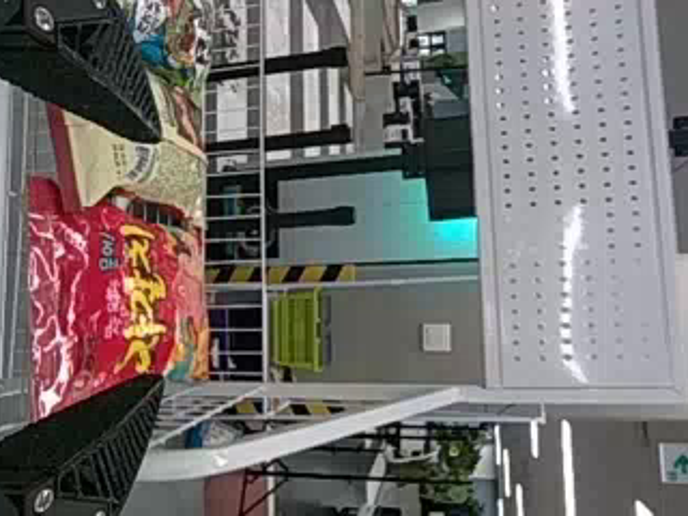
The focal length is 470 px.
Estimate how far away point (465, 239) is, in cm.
214.8
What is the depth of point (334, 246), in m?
2.28
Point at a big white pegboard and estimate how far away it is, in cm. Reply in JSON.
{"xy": [566, 87], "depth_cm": 52.0}
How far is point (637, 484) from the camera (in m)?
2.75
